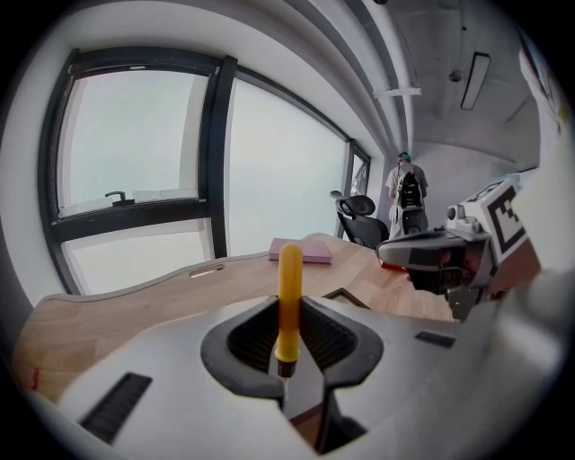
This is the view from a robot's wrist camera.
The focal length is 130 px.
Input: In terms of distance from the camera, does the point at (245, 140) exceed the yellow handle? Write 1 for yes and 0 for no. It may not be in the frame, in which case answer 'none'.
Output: 1
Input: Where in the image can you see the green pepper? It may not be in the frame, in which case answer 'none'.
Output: none
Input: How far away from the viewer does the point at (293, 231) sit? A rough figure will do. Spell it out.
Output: One hundred twenty-nine centimetres
